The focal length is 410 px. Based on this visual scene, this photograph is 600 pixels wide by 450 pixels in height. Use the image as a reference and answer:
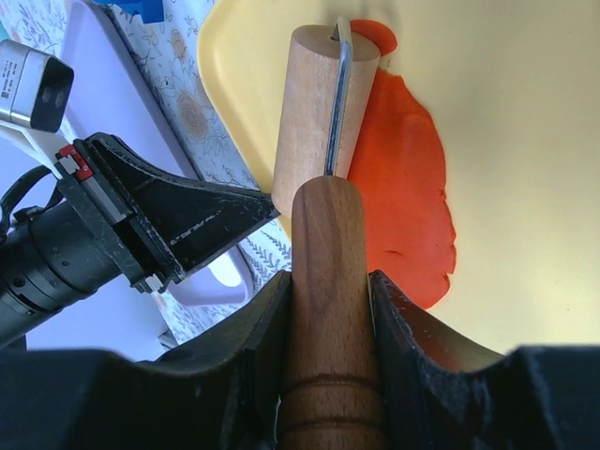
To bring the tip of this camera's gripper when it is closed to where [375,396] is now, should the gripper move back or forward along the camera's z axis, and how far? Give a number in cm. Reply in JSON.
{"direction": "back", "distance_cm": 4.8}

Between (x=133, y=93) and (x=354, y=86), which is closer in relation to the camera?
(x=354, y=86)

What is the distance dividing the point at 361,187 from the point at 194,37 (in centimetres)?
16.7

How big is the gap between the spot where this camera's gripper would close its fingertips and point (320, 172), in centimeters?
6.9

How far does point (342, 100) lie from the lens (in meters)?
0.170

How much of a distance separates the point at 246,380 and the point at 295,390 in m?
0.032

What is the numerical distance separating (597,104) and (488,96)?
0.040m

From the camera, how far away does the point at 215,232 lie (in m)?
0.270

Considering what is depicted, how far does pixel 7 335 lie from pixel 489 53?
300 mm

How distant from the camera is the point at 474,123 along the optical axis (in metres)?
0.171

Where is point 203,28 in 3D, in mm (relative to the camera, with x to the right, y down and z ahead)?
(-59, -122, 257)

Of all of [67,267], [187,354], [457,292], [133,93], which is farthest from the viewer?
[133,93]

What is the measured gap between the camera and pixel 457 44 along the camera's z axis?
0.162 m

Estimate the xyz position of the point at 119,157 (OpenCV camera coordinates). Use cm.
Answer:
(-10.5, -4.0, 24.8)

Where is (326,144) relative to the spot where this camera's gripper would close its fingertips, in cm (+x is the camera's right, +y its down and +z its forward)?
(0.1, -5.7, 4.1)

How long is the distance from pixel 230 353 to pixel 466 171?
0.150 m

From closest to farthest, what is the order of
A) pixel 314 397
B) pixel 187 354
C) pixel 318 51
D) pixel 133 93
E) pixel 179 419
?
pixel 179 419 → pixel 187 354 → pixel 314 397 → pixel 318 51 → pixel 133 93

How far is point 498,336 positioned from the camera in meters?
0.213

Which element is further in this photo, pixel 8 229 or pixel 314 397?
pixel 8 229

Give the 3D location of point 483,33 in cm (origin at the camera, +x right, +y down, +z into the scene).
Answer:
(7.2, -7.5, 15.3)

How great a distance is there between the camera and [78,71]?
445 millimetres

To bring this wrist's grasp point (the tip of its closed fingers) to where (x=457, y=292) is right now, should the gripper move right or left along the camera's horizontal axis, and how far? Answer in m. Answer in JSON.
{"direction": "right", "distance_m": 0.076}

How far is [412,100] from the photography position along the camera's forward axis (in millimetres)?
188

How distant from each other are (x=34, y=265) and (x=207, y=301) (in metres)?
0.252

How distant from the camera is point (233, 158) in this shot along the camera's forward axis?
1.062ft

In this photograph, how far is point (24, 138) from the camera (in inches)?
9.22

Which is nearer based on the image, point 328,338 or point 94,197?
point 328,338
